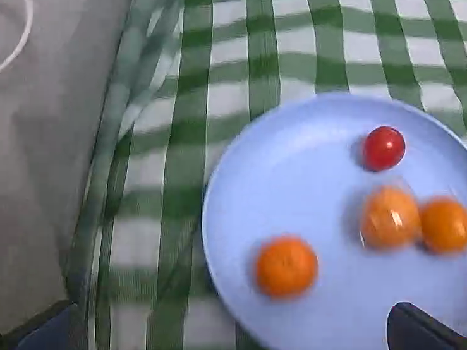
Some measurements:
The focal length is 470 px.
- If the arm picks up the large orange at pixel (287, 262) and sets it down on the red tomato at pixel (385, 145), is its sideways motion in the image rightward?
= yes
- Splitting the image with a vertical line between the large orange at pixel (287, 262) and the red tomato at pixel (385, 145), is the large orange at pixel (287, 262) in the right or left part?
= left
